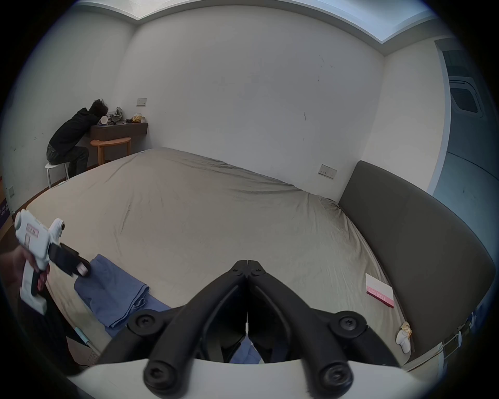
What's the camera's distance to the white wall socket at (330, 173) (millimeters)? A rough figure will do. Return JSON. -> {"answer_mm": 1275}
